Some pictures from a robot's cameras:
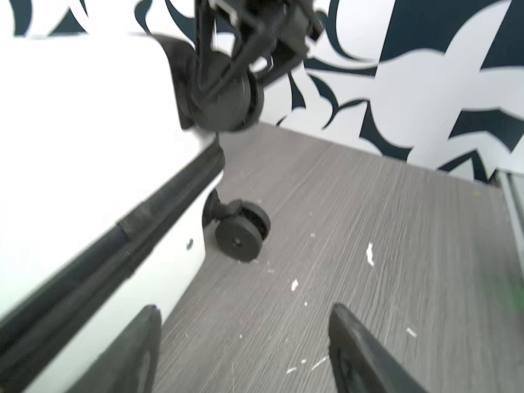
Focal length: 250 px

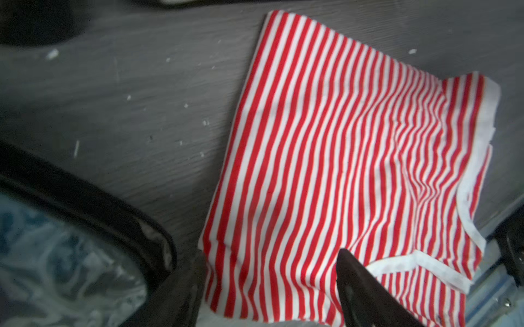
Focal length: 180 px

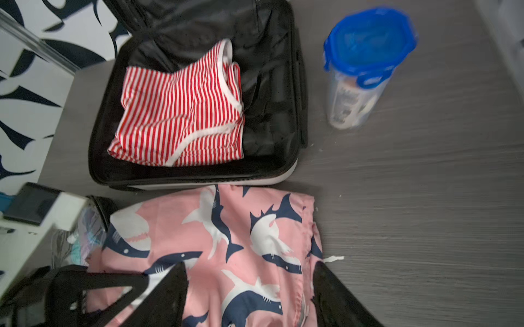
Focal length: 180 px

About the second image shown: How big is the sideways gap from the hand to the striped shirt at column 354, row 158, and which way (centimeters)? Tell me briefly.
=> It's 8 cm right.
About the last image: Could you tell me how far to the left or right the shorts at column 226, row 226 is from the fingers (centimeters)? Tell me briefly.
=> Maybe 3 cm left.
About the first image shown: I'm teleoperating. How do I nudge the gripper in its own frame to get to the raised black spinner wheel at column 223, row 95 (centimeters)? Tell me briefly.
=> You'd move 1 cm left, 5 cm up and 14 cm forward.
